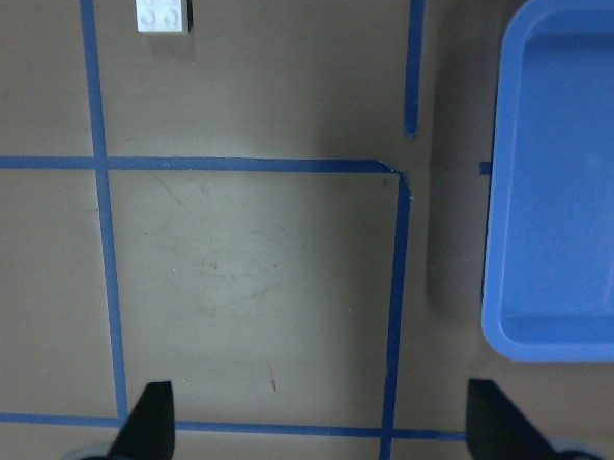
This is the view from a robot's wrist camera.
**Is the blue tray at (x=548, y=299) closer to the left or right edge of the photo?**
right

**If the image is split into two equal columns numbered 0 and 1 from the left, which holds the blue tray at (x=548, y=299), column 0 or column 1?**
column 1

